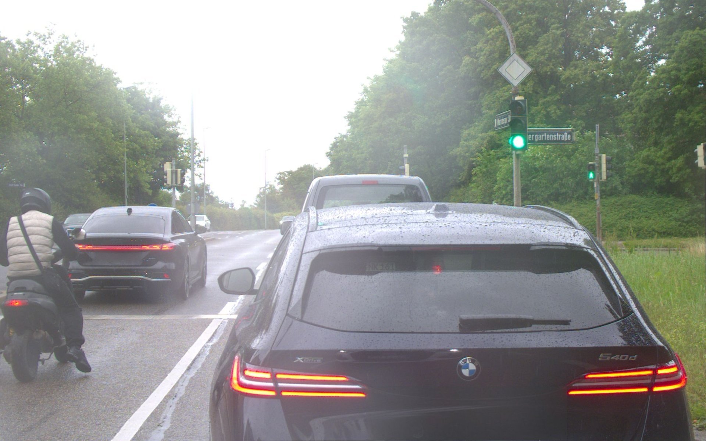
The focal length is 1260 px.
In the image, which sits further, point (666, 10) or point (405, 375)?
point (666, 10)

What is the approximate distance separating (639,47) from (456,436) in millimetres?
50635

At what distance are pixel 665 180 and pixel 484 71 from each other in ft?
49.3

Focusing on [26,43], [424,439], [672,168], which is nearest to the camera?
[424,439]

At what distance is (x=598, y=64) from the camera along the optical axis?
190 feet

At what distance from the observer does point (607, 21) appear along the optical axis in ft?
194

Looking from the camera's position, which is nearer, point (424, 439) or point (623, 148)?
point (424, 439)

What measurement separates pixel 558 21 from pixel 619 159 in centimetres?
1839

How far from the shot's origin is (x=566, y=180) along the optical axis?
5028 cm

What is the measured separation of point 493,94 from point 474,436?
59.8 metres

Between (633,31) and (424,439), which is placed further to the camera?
(633,31)

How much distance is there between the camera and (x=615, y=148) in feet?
168

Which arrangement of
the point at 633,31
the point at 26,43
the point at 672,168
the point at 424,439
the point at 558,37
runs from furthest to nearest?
the point at 26,43 > the point at 558,37 > the point at 633,31 > the point at 672,168 > the point at 424,439

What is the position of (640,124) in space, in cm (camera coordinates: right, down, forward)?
(1216, -383, 5286)

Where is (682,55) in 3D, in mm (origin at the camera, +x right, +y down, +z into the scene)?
(15001, -7203, 56907)

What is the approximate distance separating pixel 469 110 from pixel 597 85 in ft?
21.7

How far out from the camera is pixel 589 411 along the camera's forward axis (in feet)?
14.4

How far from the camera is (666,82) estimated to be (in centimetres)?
4953

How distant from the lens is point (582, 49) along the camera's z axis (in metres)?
60.9

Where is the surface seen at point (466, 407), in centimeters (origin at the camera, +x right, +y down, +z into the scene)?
(40, 65, 429)

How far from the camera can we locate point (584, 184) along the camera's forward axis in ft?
163

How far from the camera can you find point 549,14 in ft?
194

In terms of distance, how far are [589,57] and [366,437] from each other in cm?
6214
